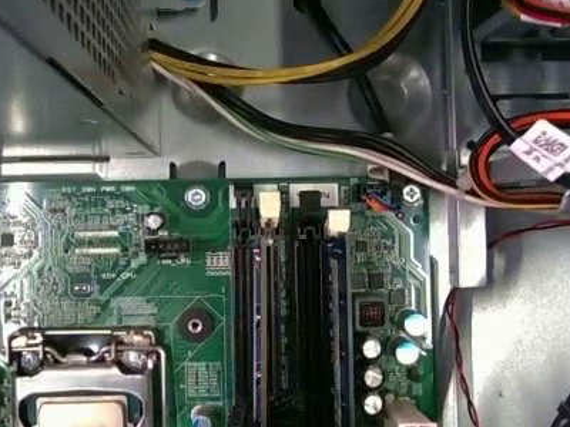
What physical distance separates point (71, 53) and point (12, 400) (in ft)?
0.46

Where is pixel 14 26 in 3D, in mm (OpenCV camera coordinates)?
(-31, -22, 62)

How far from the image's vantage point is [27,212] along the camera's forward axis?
0.604ft

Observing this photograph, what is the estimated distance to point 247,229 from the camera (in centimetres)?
18.5

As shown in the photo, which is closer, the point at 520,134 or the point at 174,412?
the point at 520,134

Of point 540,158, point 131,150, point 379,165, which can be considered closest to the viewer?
point 540,158

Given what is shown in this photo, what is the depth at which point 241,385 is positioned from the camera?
0.582ft

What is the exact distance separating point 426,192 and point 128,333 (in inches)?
4.35

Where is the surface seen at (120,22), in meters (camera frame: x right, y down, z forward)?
(-0.039, -0.045, 0.130)

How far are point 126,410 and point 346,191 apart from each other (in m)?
0.10

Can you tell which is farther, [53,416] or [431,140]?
[431,140]

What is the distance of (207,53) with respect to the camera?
0.661 ft

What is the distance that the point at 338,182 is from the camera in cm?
19.5

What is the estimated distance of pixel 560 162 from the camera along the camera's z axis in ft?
0.42

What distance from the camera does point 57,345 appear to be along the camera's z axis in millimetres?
182

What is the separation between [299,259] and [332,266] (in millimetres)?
15

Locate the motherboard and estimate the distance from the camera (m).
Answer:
(114, 272), 0.186 m

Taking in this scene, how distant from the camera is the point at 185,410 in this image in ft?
0.62
